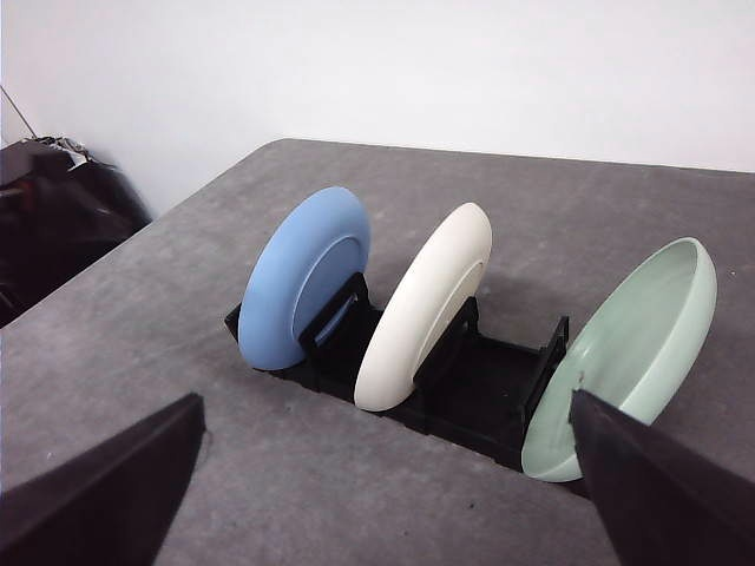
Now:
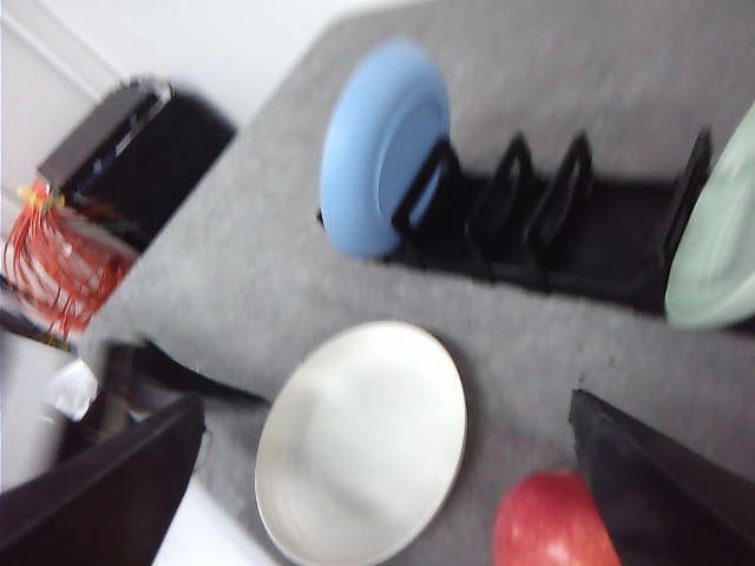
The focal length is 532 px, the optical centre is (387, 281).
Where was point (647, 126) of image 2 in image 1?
[522, 302]
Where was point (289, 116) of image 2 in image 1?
[211, 216]
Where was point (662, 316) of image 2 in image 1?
[518, 467]
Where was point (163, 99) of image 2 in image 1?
[77, 160]
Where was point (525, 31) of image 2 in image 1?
[437, 199]
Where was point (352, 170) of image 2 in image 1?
[274, 288]
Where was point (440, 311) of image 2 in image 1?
[326, 433]
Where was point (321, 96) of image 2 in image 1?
[247, 205]
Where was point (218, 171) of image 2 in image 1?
[123, 251]
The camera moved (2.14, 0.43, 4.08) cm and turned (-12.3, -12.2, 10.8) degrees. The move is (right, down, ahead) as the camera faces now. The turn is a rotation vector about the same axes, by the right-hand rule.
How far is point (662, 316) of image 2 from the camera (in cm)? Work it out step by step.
Match in image 1: (518, 467)
Lens distortion: small
Without the rotation = (518, 467) rotated by (12.3, 12.2, -10.8) degrees = (661, 317)
Disparity in x = 661 − 662 = -1 px, too small to triangulate
Estimated depth ≈ 37.3 cm
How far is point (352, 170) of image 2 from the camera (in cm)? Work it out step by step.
Match in image 1: (274, 288)
Lens distortion: small
Without the rotation = (274, 288) rotated by (12.3, 12.2, -10.8) degrees = (380, 184)
Disparity in x = 380 − 352 = 28 px
Pixels from centre = 380 − 387 = -7 px
Depth = (focal length × move right − pixels from centre × move ahead) ÷ disparity = (532 × 2.14 − (-7) × 4.08) ÷ 28 = (1138.48 − (-28.56)) ÷ 28 = 1167.04 ÷ 28 = 41.7 cm
